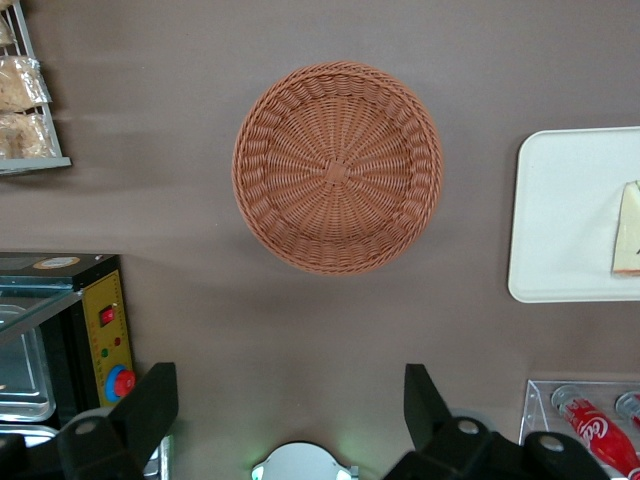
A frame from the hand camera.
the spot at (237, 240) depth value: 0.630 metres
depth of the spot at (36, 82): 0.556 metres
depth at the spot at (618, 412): 0.652 metres
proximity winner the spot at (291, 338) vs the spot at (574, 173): the spot at (574, 173)
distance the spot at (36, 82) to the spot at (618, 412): 1.051 metres
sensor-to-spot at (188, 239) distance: 0.635 metres
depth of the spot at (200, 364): 0.694 metres
